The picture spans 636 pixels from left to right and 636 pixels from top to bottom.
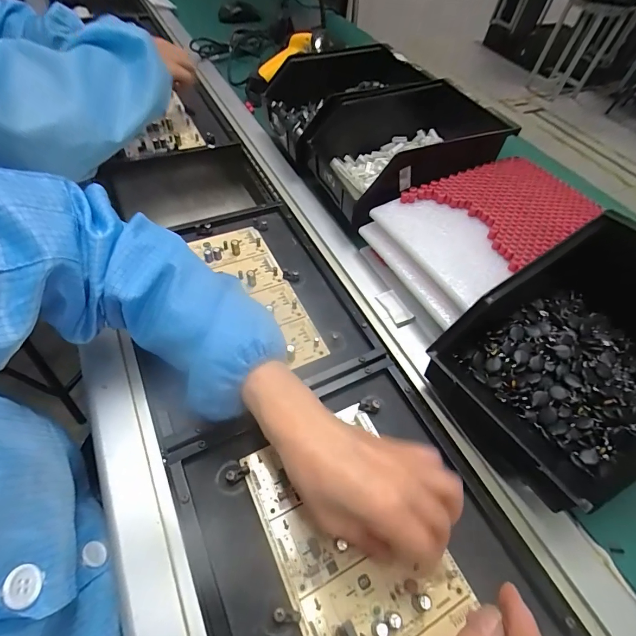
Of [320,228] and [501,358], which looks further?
[320,228]

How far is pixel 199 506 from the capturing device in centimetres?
28.8

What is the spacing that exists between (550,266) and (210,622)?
1.294ft

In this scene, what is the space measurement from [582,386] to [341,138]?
42.3cm

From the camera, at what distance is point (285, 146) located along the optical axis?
0.536m

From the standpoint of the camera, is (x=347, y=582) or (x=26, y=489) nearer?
(x=26, y=489)

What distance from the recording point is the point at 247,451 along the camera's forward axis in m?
0.318

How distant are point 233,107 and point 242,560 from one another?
0.692m

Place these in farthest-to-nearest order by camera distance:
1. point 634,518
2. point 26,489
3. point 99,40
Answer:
point 99,40
point 634,518
point 26,489

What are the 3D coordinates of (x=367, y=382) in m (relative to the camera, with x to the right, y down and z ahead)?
(0.050, 0.066, 0.362)

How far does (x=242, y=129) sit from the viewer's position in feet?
1.984

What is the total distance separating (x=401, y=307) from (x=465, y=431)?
14.7cm

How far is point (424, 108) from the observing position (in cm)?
53.7

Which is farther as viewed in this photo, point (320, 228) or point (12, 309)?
point (320, 228)

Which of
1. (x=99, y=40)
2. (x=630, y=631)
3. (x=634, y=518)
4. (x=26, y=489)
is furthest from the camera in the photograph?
(x=99, y=40)

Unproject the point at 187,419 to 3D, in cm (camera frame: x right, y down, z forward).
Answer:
(-11.8, 9.2, 32.2)

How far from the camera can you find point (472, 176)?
449 millimetres

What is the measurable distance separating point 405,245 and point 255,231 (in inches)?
8.04

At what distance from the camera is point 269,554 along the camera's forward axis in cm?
27.5

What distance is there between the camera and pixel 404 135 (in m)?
0.559

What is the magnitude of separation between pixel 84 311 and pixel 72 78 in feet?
1.114

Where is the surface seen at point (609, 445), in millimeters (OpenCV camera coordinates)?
(247, 108, 301)

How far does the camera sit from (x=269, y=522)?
288mm
